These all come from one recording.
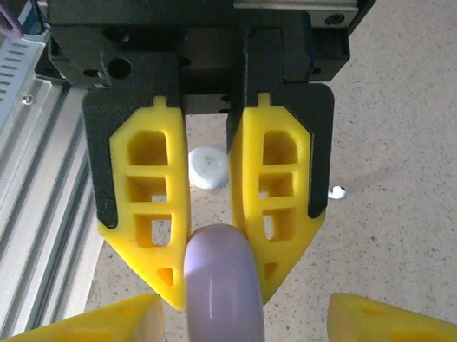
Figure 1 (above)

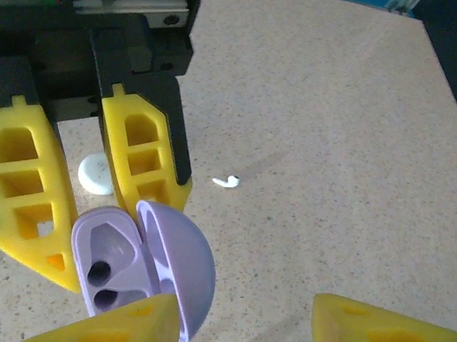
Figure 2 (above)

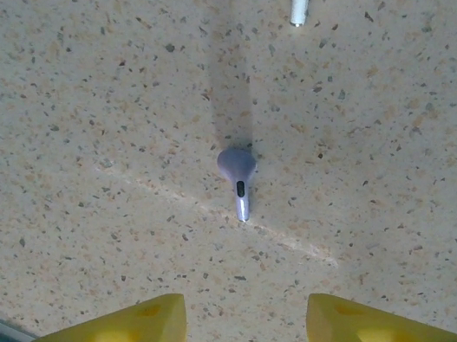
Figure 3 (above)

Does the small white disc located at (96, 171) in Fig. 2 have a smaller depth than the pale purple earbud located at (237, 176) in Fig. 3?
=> No
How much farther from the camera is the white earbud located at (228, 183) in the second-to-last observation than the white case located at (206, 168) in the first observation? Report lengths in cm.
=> 5.9 centimetres
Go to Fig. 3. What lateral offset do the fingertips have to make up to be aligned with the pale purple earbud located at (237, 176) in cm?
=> Left by 0.3 centimetres
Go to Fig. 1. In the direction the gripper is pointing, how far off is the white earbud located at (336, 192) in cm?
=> 26.8 centimetres
